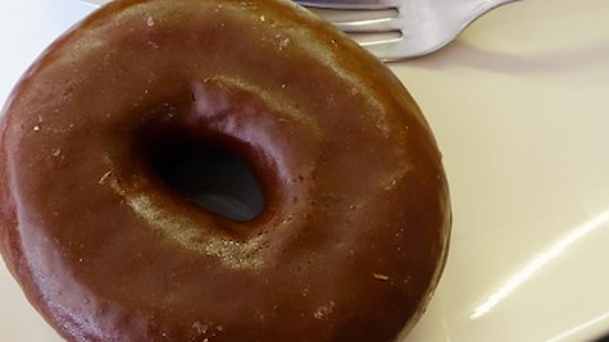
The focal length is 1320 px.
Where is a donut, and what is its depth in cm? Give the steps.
Location: (196, 235)
Opposite edges: (8, 98), (429, 295)
Size in the image = √((429 - 8)² + (295 - 98)²) = 465 px
True size ≈ 8.9 cm
Distance from the camera = focal length × true size / size in the image = 1320 × 8.9 / 465 = 25.3 cm
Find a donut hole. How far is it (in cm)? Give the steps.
Location: (208, 176)
Opposite edges: (147, 145), (263, 206)
Size in the image = √((263 - 147)² + (206 - 145)²) = 131 px
True size ≈ 2.8 cm
Distance from the camera = focal length × true size / size in the image = 1320 × 2.8 / 131 = 28.2 cm
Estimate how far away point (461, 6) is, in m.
0.289
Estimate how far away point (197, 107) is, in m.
0.260
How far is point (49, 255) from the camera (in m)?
0.252
